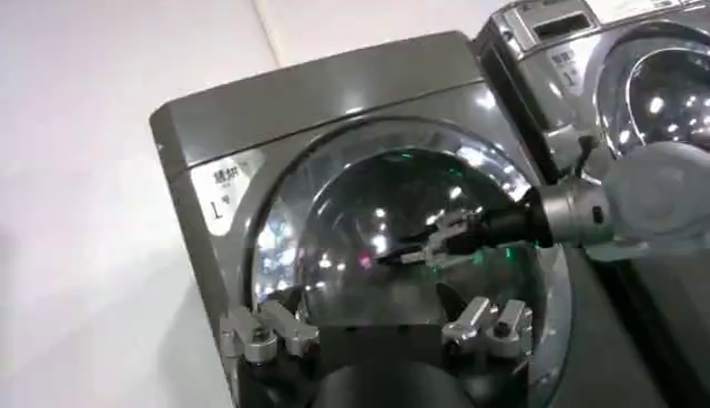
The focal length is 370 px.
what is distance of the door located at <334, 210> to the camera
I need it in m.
0.592 m
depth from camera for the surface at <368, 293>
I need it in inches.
22.9 in
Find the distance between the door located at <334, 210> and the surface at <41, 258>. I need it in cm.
113.8 cm
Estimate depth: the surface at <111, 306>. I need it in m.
1.156 m
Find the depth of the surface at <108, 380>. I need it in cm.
109.6 cm
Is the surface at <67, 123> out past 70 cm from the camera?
Yes
